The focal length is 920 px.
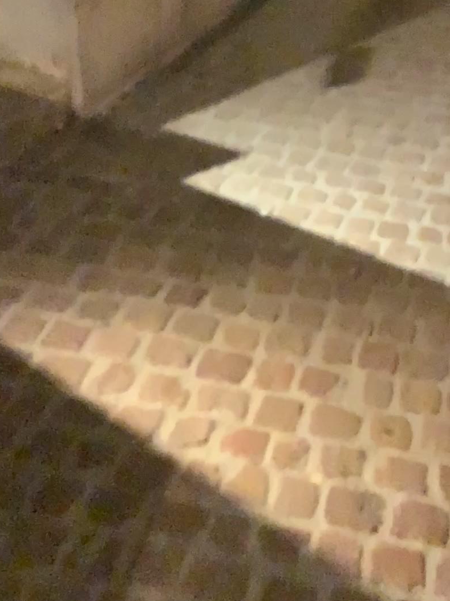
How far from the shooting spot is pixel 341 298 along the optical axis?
7.04 ft

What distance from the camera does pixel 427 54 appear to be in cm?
349

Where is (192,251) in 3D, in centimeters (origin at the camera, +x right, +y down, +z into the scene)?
(-8, -12, 231)

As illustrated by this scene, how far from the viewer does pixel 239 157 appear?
2749 millimetres

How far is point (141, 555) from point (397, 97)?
2.07 m

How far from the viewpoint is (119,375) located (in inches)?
75.6

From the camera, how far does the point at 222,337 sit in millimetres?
2026

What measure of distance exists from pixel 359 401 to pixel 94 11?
1721mm

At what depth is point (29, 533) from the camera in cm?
160

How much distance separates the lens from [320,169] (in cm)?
267

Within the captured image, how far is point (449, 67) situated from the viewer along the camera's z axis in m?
3.38

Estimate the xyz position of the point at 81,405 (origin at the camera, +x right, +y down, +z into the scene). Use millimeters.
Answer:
(-278, 202, 1847)

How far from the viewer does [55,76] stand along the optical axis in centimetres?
296

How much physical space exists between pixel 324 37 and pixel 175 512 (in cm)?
252

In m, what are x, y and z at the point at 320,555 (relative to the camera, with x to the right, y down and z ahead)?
(0.16, 0.42, 1.56)

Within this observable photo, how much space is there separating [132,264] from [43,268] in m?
0.21
